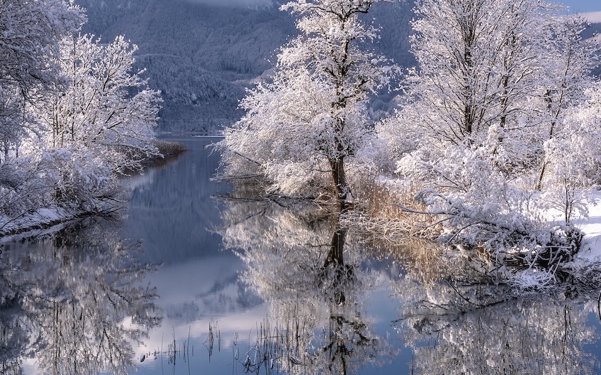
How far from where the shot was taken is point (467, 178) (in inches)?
783

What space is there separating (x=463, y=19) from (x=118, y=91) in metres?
16.3

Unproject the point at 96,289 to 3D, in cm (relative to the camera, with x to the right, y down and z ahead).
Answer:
(-482, 240, 1678)

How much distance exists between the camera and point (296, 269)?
19194 mm

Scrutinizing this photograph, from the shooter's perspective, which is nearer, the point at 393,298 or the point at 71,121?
the point at 393,298

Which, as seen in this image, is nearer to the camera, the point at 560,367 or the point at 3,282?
the point at 560,367

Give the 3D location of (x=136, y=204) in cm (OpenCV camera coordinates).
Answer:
(-821, 84, 3554)

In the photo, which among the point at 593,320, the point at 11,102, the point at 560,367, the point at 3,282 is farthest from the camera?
the point at 11,102

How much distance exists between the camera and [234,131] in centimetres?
3750

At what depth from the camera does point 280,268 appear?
63.6ft

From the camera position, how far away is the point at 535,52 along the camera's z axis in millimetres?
26106

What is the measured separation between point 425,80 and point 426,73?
2.92 ft

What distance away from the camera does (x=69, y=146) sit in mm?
27782

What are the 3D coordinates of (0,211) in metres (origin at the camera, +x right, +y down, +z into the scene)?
(-9.59, 0.78, 22.38)

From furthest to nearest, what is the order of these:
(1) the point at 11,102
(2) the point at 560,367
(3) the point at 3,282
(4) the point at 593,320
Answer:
(1) the point at 11,102
(3) the point at 3,282
(4) the point at 593,320
(2) the point at 560,367

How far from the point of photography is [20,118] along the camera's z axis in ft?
67.0

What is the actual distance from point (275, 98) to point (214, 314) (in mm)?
16963

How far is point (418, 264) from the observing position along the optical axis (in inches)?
779

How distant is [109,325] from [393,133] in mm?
26165

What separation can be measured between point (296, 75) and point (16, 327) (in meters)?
19.7

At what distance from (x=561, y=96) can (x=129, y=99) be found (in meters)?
20.3

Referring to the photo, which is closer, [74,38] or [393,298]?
[393,298]

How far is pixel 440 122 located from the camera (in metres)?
27.0
